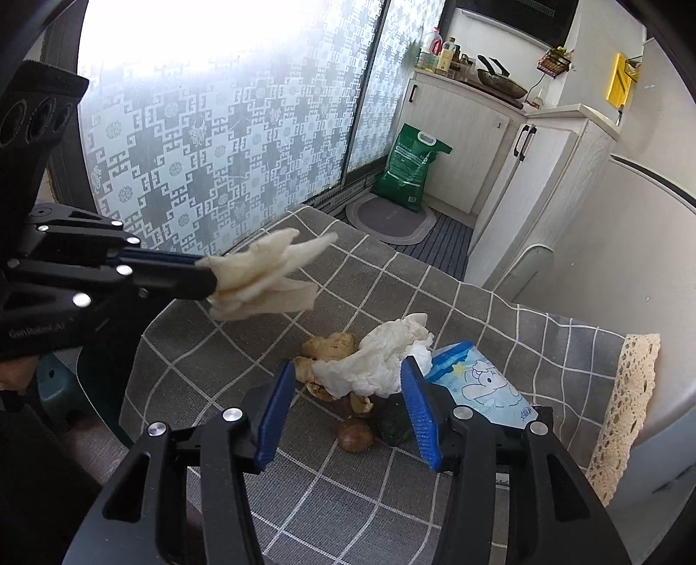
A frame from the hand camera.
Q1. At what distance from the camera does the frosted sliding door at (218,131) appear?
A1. 0.412 meters.

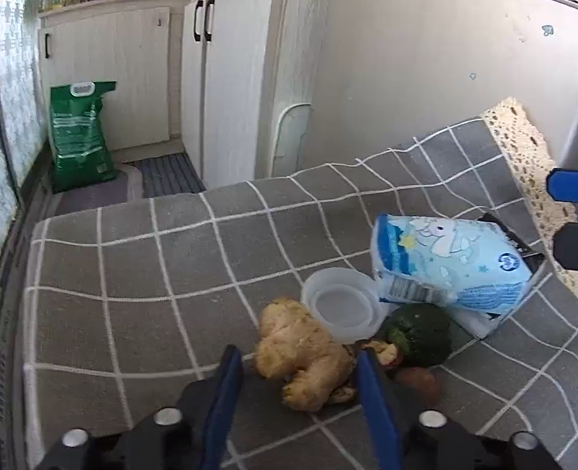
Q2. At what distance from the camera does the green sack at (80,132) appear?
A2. 1.011 meters.

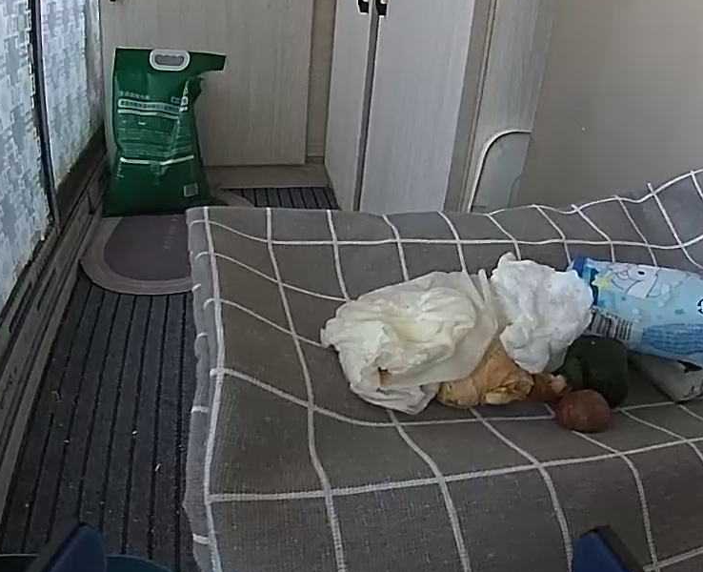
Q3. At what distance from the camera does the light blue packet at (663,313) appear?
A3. 0.223 meters.

